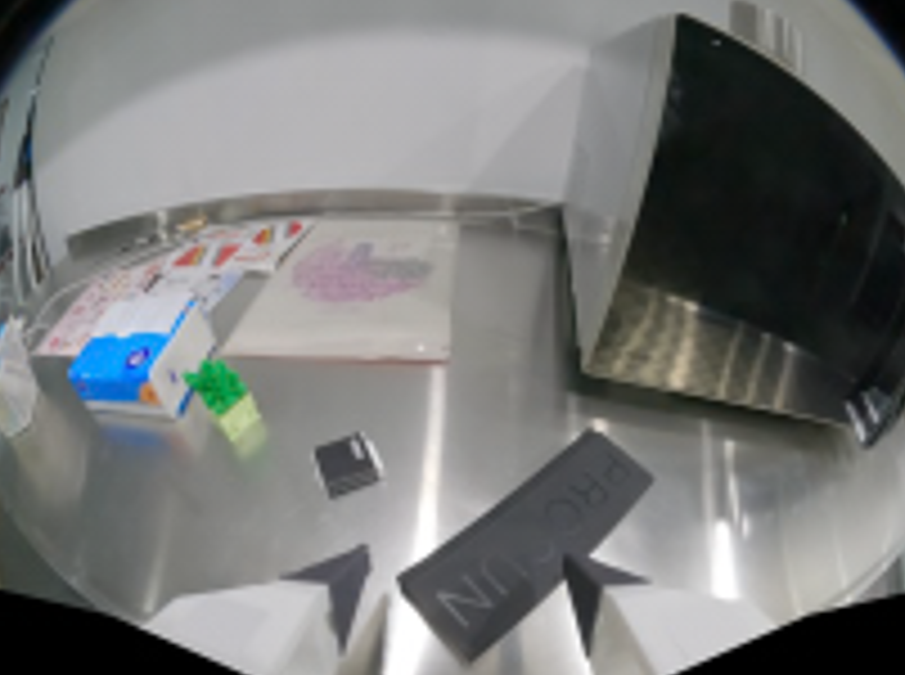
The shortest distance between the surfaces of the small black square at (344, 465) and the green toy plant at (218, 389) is 6.5 cm.
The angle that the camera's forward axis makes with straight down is 51°.
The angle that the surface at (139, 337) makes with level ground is 1°.
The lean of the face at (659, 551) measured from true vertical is 90°.
